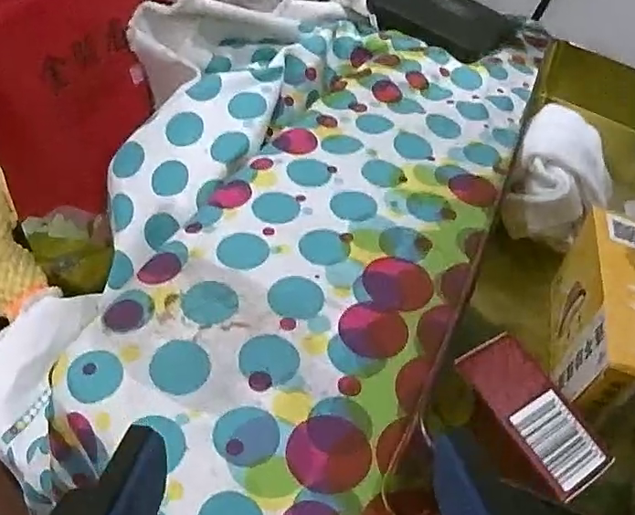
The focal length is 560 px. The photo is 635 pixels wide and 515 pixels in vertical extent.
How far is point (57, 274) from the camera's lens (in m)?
0.389

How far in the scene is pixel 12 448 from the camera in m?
0.317

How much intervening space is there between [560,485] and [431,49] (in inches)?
13.38

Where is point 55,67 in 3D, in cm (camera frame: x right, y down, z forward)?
(-16.0, -12.0, 30.5)

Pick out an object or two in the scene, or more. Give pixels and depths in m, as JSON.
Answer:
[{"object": "polka-dot cloth", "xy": [269, 239], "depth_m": 0.265}, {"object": "black box", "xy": [435, 12], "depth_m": 0.429}, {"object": "red box", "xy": [536, 422], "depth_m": 0.166}, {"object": "open gold tin", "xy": [581, 83], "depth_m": 0.363}, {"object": "rolled white sock", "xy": [564, 175], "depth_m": 0.229}, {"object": "red bag", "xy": [59, 83], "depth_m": 0.312}]

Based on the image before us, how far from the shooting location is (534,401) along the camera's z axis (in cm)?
17.2

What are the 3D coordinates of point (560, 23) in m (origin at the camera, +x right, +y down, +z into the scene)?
(0.226, -0.219, 0.454)

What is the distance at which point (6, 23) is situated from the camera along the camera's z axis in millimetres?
266

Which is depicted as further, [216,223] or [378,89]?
[378,89]

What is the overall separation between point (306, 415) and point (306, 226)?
0.102 meters

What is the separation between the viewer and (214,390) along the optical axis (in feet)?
0.678

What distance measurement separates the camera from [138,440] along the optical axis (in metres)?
0.100

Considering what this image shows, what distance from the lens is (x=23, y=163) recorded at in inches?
12.45

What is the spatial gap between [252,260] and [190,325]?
0.148 feet

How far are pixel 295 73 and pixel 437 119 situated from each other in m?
0.105

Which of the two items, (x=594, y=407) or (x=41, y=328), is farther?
(x=41, y=328)

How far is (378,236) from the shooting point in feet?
0.891
